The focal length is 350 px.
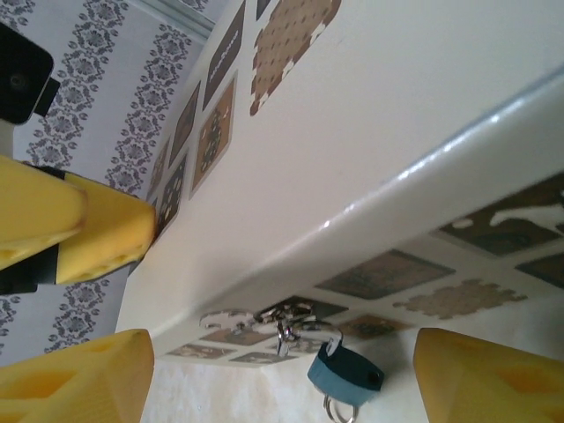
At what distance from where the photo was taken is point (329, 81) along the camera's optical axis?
0.071 metres

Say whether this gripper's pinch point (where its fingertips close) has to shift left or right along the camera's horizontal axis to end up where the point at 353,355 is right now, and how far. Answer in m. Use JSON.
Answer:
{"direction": "right", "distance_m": 0.026}

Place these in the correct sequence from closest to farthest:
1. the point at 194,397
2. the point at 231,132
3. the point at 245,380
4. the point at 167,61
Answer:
1. the point at 231,132
2. the point at 245,380
3. the point at 194,397
4. the point at 167,61

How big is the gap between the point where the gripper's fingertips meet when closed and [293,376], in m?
0.102

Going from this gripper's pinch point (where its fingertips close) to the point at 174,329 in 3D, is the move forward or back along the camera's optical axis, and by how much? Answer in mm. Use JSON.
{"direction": "forward", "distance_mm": 26}

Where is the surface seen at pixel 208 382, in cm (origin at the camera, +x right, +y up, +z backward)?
(-5.6, -12.7, -26.3)

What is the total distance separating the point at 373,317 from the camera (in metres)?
0.114

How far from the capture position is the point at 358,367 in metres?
0.125

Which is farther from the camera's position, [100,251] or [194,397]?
[194,397]

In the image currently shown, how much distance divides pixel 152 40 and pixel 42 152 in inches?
12.27

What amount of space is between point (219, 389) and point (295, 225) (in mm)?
220

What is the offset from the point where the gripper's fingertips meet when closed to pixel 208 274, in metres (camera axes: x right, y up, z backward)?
(-0.022, 0.018, -0.005)

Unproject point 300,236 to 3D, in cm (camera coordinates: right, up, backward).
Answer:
(0.3, -0.4, -6.7)

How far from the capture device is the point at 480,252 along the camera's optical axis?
71 millimetres

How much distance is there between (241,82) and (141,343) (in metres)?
0.088

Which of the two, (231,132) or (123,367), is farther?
(231,132)

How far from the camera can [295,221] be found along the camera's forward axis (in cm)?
6.9

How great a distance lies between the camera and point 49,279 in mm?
173

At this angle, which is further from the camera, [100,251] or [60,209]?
[100,251]

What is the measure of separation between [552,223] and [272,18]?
0.097 m

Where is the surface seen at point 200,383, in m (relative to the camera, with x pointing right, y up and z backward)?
(-0.065, -0.134, -0.274)

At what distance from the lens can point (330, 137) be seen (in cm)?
6.6

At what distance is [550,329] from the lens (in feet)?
0.314

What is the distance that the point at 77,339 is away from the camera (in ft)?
2.184

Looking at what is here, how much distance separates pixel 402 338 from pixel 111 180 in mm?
686

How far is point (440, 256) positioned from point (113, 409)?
7.6 cm

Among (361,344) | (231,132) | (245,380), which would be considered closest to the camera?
(231,132)
